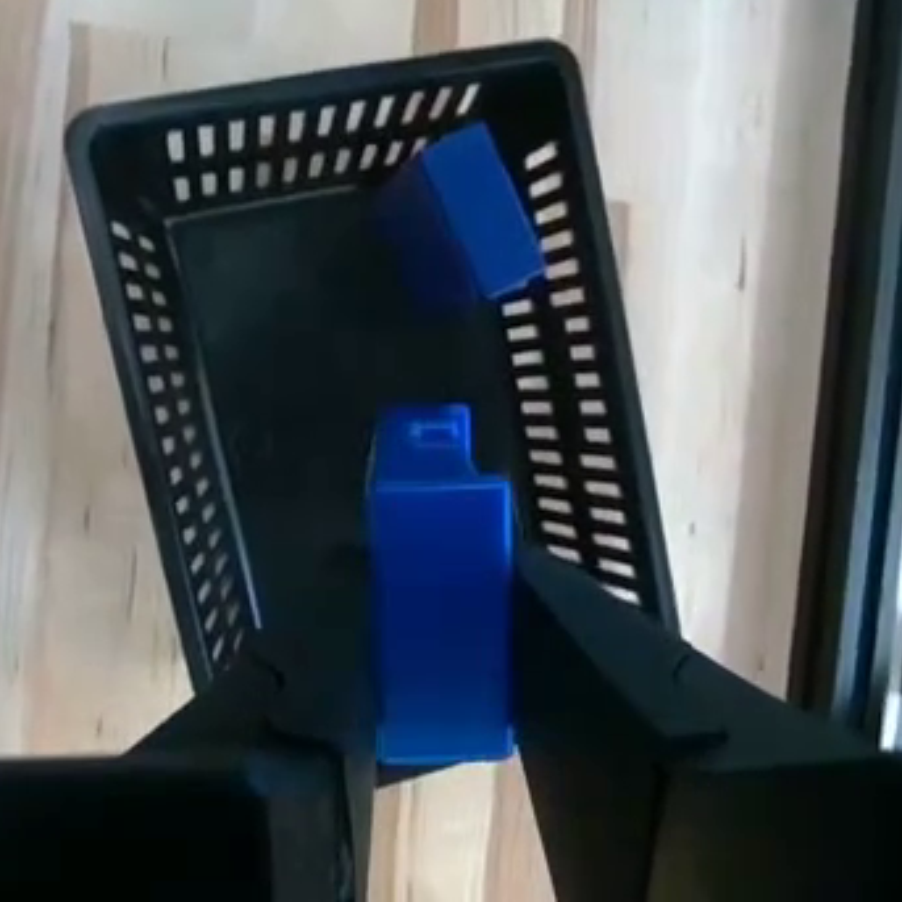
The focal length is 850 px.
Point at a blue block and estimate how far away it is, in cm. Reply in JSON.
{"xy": [440, 506], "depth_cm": 9.5}
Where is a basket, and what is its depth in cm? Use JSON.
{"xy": [277, 340], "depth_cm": 23.0}
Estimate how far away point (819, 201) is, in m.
0.263
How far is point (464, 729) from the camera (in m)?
0.094
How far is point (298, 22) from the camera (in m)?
0.230
